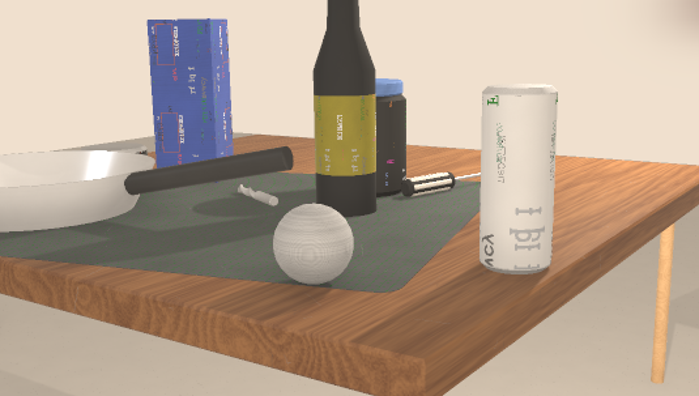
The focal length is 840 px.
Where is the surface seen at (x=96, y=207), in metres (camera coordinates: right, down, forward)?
(-0.240, 0.009, 0.791)

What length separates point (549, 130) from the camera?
0.591 meters

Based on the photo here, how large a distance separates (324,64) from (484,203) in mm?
248

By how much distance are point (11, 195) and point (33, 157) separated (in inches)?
8.98

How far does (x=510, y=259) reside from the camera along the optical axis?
1.980 feet

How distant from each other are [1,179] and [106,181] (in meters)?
0.220

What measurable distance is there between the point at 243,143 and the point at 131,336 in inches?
41.85

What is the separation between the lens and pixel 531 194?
0.593 m

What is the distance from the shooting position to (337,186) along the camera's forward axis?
0.801 metres

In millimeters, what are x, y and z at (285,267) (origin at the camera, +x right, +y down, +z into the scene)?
(-44, 48, 574)

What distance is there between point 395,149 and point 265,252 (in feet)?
0.860

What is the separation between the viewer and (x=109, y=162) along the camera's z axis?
0.951 metres

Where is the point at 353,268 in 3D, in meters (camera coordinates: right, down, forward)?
(0.003, 0.053, 0.629)

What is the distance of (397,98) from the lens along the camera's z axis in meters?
0.889

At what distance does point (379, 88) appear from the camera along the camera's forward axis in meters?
0.874

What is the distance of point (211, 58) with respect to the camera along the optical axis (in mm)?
974

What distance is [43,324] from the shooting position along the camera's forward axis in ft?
7.655
